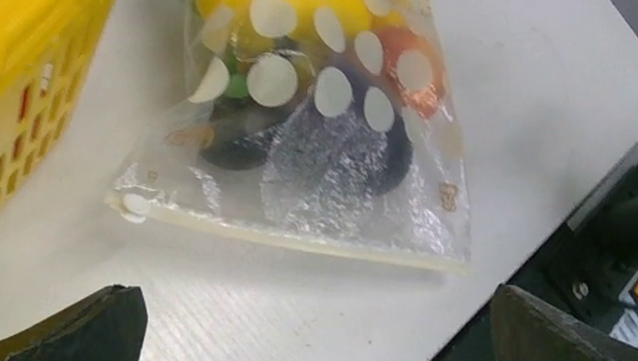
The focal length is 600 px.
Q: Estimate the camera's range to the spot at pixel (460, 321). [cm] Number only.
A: 47.4
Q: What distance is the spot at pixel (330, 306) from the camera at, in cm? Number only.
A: 43.2
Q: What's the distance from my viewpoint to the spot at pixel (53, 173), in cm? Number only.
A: 38.4
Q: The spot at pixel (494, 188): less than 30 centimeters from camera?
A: no
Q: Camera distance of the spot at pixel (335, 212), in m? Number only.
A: 0.393
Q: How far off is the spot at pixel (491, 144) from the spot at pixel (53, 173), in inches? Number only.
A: 14.6
